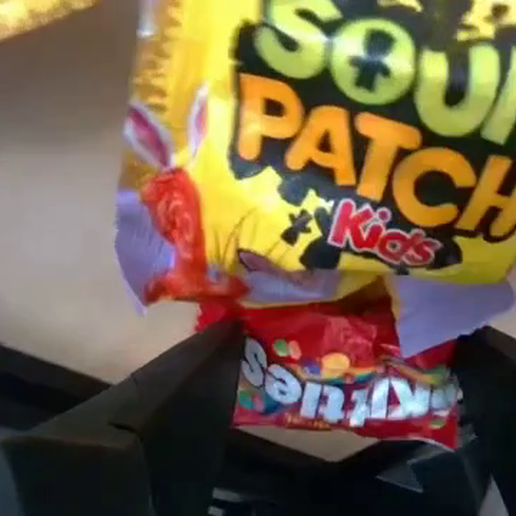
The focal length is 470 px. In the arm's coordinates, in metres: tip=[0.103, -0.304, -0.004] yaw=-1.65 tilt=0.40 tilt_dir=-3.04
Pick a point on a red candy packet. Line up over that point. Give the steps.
Red candy packet: at (343, 386)
Going straight down, the gripper lands at: (354, 343)
Offset right in the image ≈ -0.004 m
Offset up in the image ≈ 0.003 m
Image right, in the arm's axes = (cos(yaw), sin(yaw)) = (cos(-1.65), sin(-1.65)) = (-0.079, -0.997)
Image up, in the arm's axes = (-sin(yaw), cos(yaw)) = (0.997, -0.079)
Move = offset right × image right + offset up × image up = -0.004 × (-0.079, -0.997) + 0.003 × (0.997, -0.079) = (0.003, 0.004) m
New position = tip + move = (0.103, -0.304) + (0.003, 0.004) = (0.106, -0.300) m
Length of the move = √(0.003² + 0.004²) = 0.005 m
Lined up to begin with (within 0.02 m)? 0.005 < 0.02, so yes
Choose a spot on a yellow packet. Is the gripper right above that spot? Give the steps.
Yellow packet: at (424, 129)
Going straight down, the gripper lands at: (354, 343)
Offset right in the image ≈ 0.003 m
Offset up in the image ≈ 0.062 m
Image right, in the arm's axes = (cos(yaw), sin(yaw)) = (cos(-1.65), sin(-1.65)) = (-0.079, -0.997)
Image up, in the arm's axes = (-sin(yaw), cos(yaw)) = (0.997, -0.079)
Move = offset right × image right + offset up × image up = 0.003 × (-0.079, -0.997) + 0.062 × (0.997, -0.079) = (0.062, -0.008) m
New position = tip + move = (0.103, -0.304) + (0.062, -0.008) = (0.165, -0.312) m
Length of the move = √(0.062² + (-0.008)²) = 0.063 m
Lined up (within 0.02 m)? 0.063 ≥ 0.02, so no
